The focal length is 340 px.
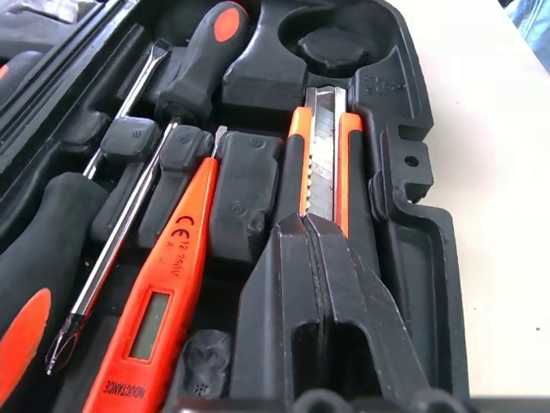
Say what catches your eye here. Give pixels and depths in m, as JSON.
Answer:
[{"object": "utility knife", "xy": [322, 158], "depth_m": 0.124}, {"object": "tester screwdriver", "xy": [159, 301], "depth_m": 0.090}]

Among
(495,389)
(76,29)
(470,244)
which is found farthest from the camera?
(76,29)

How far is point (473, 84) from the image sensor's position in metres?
0.186

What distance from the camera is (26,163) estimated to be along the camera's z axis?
113 mm

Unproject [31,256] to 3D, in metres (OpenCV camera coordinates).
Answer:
(-0.069, 0.014, 0.095)

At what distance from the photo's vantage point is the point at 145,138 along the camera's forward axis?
0.401 ft

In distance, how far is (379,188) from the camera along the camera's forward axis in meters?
0.111

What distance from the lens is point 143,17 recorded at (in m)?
0.172

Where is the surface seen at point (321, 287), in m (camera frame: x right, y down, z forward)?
(0.008, 0.015, 0.062)

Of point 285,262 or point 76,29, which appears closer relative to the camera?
point 285,262

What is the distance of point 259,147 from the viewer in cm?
12.1

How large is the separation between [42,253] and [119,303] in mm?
26

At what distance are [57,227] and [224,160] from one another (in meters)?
0.056

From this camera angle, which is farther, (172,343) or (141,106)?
(141,106)

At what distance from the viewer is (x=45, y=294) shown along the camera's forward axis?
9.1 cm

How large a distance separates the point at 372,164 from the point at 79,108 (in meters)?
0.113

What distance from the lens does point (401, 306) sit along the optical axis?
90mm

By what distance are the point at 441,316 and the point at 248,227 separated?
0.190ft
